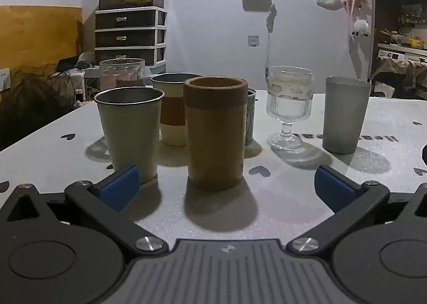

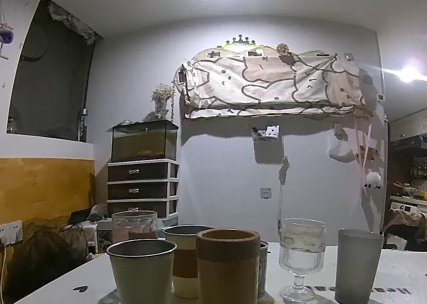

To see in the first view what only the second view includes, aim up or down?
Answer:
Up.
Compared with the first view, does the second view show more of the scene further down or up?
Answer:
Up.
